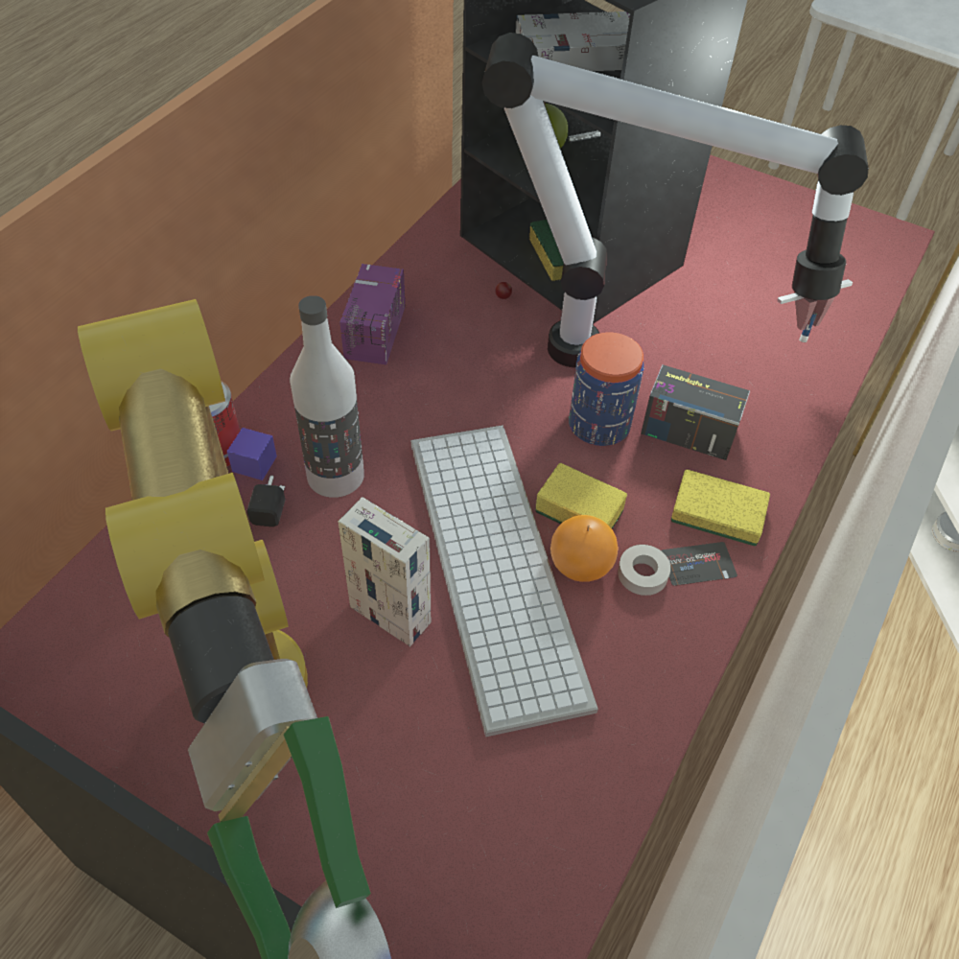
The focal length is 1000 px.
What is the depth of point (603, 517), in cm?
125.4
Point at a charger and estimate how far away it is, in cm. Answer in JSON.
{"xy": [266, 504], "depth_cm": 125.4}
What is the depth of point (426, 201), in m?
2.133
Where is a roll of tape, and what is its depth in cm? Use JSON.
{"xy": [639, 580], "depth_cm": 122.0}
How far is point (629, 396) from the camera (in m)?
1.303
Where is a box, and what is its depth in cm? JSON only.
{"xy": [386, 571], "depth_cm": 107.5}
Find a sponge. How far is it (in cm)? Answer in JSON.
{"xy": [720, 507], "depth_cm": 128.3}
